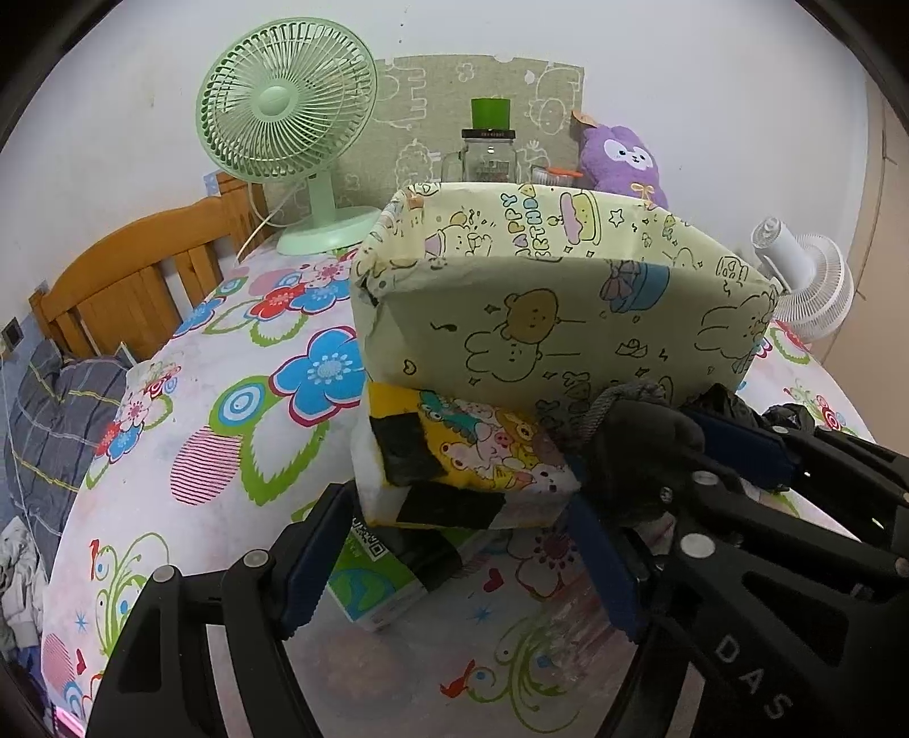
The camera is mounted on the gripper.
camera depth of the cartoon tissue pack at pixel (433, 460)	10.5 cm
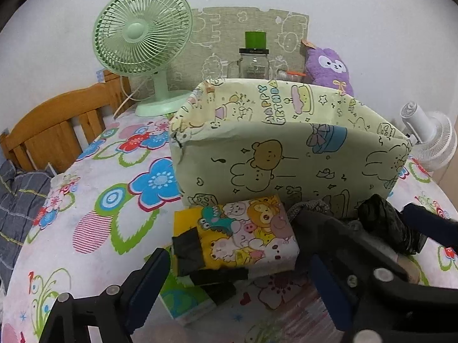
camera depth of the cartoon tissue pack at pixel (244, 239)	11.3 cm
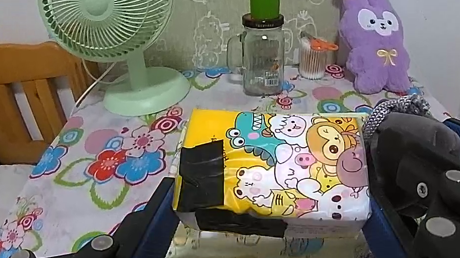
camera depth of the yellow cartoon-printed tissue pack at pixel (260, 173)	11.2 cm
